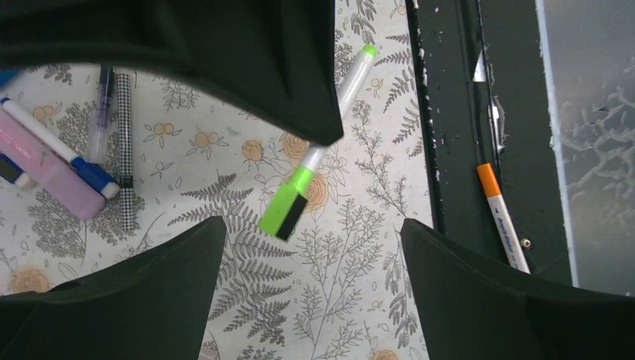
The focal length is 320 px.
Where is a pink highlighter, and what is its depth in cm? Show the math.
Location: (22, 148)
Edge pixels: (33, 179), (54, 154)
Size in pixels = √((54 - 33)² + (179 - 154)²) = 33 px
Actual size ≈ 2.4 cm
Depth = focal length · actual size / size in pixels = 320 · 2.4 / 33 = 23.3 cm
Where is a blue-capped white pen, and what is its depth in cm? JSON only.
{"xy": [91, 172], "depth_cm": 25.6}
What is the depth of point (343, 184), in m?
0.288
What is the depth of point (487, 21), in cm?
30.0
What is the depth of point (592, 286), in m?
0.310
